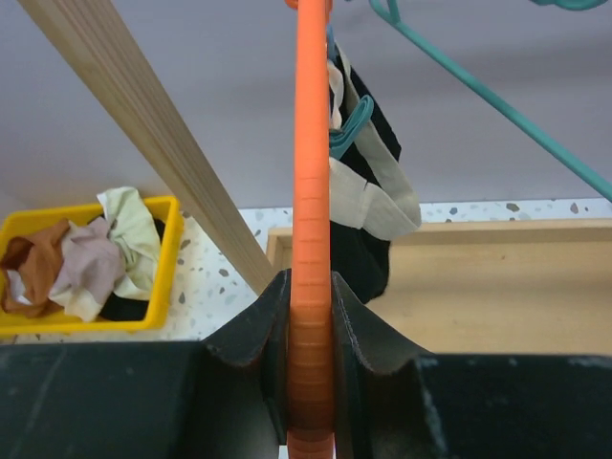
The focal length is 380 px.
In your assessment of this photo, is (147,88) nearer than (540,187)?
Yes

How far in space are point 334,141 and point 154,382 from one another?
18.9cm

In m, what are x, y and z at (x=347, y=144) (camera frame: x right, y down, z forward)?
(0.019, -0.051, 0.214)

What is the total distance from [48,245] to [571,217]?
0.90 metres

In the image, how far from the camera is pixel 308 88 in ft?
0.48

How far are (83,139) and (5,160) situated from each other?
0.19m

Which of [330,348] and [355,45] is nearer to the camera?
[330,348]

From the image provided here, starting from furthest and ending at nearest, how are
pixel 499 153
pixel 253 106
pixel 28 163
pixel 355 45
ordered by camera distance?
pixel 28 163 → pixel 499 153 → pixel 253 106 → pixel 355 45

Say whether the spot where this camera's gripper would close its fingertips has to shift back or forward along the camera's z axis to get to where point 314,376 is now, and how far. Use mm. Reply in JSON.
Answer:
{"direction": "back", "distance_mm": 42}

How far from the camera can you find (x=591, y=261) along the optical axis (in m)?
0.57

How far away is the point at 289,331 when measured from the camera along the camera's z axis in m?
0.11

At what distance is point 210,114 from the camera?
1.726ft

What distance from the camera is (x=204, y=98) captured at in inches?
19.78

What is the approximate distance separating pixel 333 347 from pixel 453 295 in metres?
0.53

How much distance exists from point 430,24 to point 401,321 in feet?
1.31

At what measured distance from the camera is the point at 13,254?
0.68 metres

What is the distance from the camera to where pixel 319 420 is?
0.10m

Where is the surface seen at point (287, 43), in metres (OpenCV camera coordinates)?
(-0.030, -0.217, 0.422)

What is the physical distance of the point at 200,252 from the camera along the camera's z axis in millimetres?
702

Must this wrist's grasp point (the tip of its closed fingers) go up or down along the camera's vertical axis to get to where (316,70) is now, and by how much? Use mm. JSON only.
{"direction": "up", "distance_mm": 84}

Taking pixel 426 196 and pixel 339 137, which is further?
pixel 426 196

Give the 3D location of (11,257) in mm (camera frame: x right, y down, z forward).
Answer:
(-549, 41, 676)

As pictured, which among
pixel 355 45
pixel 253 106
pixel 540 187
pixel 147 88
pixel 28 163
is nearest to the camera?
pixel 147 88

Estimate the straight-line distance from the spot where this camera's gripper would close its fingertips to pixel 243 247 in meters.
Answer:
0.29

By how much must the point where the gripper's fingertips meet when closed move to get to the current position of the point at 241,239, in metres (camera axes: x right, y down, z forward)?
(-0.078, -0.013, 0.268)

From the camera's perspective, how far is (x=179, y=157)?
28.8 cm

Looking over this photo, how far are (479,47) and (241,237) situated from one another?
334 millimetres
